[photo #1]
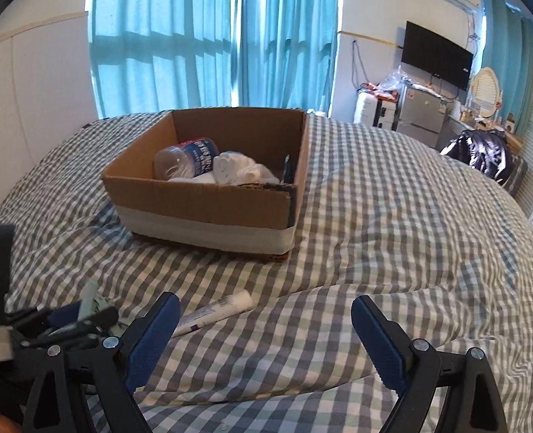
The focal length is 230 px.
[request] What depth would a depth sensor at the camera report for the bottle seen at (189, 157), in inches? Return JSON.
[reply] {"answer_in": 11.7}
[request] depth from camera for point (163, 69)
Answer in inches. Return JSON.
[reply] {"answer_in": 38.7}
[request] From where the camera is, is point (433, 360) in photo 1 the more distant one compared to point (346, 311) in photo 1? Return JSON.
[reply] {"answer": false}
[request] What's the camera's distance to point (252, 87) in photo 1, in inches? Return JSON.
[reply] {"answer_in": 79.2}
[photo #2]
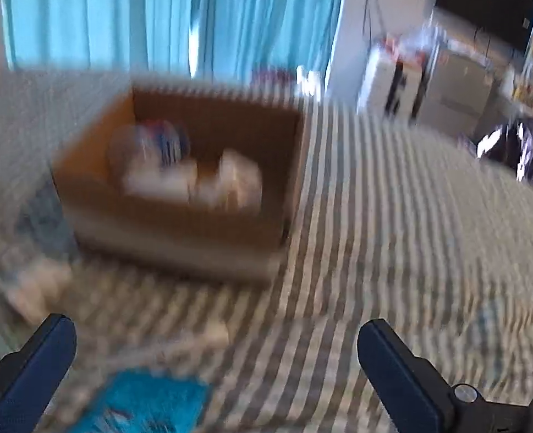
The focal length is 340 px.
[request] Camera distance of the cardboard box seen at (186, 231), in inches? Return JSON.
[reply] {"answer_in": 10.7}
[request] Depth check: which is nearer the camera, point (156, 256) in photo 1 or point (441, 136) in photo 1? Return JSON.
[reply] {"answer": "point (156, 256) in photo 1"}
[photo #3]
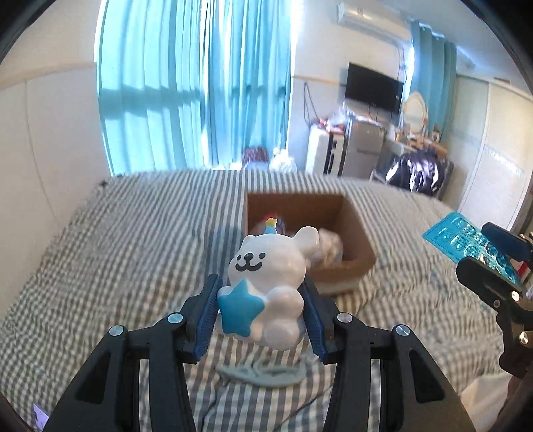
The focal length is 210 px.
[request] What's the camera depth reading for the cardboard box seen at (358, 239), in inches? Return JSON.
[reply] {"answer_in": 14.0}
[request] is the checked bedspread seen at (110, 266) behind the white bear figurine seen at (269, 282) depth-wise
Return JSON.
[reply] {"answer": true}
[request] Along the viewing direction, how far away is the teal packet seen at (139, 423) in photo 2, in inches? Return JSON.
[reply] {"answer_in": 6.9}
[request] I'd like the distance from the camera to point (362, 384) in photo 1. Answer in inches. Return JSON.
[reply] {"answer_in": 4.8}
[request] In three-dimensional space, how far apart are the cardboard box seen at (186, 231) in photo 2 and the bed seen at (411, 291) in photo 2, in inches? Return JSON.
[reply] {"answer_in": 9.7}
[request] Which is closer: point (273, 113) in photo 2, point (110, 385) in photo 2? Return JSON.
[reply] {"answer": "point (110, 385) in photo 2"}
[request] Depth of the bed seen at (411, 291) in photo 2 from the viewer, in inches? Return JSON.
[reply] {"answer_in": 13.5}
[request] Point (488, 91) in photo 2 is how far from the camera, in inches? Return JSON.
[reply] {"answer_in": 61.0}
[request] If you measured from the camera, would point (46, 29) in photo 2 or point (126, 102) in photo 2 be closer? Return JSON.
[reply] {"answer": "point (126, 102) in photo 2"}
